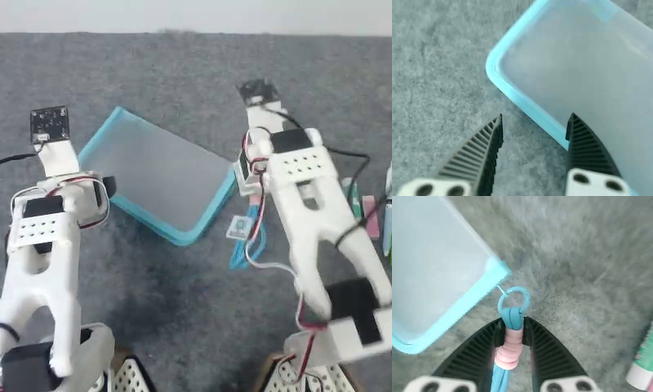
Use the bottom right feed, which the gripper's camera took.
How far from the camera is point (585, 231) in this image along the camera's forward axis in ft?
0.552

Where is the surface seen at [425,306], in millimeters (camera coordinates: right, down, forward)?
(-102, 12, 186)

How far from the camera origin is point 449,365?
8.4 centimetres

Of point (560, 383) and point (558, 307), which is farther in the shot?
point (558, 307)

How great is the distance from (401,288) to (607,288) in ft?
0.671

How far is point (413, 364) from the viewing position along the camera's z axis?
0.650ft

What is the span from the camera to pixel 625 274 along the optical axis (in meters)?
0.177

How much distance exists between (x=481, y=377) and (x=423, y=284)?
5.44 inches

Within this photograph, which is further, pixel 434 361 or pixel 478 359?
pixel 434 361

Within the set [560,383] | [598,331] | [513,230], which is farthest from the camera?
[598,331]

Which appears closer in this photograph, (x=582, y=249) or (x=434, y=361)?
(x=582, y=249)

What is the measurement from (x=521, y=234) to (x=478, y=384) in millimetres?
132

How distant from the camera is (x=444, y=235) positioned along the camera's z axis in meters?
0.171

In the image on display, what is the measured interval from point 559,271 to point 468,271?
0.287 feet

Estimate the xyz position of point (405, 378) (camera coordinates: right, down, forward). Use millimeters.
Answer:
(-133, 93, 202)

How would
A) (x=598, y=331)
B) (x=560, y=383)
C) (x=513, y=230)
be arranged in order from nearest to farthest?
(x=560, y=383) < (x=513, y=230) < (x=598, y=331)

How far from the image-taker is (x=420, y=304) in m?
0.186

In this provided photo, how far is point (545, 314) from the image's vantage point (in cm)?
18.6

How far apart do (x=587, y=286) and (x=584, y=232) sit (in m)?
0.050

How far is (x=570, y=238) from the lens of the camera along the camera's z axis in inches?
6.69

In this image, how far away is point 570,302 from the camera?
0.601ft

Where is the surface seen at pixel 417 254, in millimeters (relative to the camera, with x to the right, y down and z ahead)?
(-103, -38, 176)
